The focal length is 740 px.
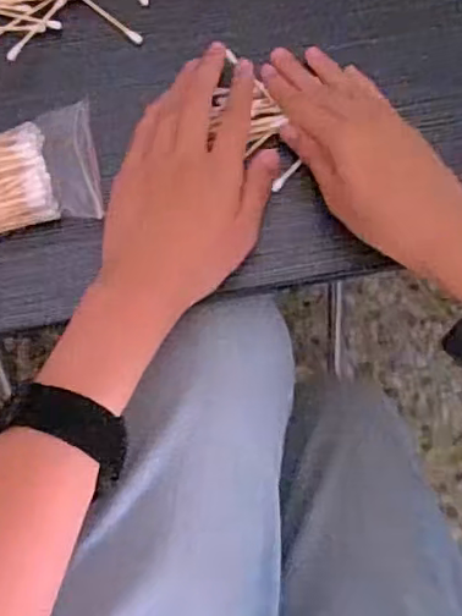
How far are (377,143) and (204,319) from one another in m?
0.130

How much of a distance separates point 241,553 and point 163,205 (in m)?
0.188

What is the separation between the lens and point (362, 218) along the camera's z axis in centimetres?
38.4

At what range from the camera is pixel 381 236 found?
14.88 inches

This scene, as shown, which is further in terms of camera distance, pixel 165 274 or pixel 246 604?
pixel 246 604

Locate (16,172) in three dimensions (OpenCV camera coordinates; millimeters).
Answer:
(-118, -74, 392)

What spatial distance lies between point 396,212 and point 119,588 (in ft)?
0.780

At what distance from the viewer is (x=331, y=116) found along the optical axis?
1.313ft

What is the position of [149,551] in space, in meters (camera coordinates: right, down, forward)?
(-0.043, 0.125, 0.394)

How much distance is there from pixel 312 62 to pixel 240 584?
30.0 cm

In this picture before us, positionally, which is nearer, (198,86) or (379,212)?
(379,212)

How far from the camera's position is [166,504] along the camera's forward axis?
0.397 metres

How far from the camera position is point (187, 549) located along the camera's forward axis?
0.394 metres

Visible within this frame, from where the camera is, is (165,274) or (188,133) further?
(188,133)

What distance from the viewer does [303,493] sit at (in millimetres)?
574

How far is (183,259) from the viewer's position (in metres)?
0.371

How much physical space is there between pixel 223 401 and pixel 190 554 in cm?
7.8

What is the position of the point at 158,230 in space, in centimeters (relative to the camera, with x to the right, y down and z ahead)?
(-3.8, -4.0, 37.8)

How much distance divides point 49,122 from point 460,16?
27.1cm

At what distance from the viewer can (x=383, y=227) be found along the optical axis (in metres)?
0.377

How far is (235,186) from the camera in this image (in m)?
0.393
